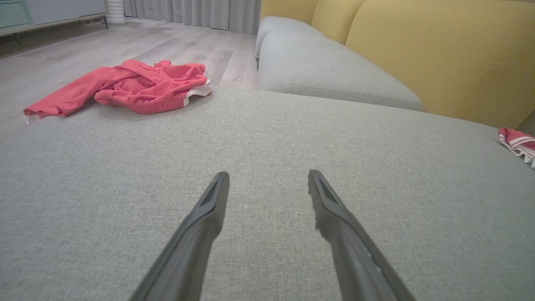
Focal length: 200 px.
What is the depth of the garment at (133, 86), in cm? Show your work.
Actual size ≈ 25.8 cm
Edges: (58, 89), (209, 84)
Size in the image = sqrt((209 - 58)^2 + (89 - 84)^2) = 151 px
Distance from the camera = focal length * actual size / size in the image = 200 * 25.8 / 151 = 34.2 cm
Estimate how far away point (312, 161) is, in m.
0.25
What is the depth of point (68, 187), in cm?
18.6
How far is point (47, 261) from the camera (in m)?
0.14
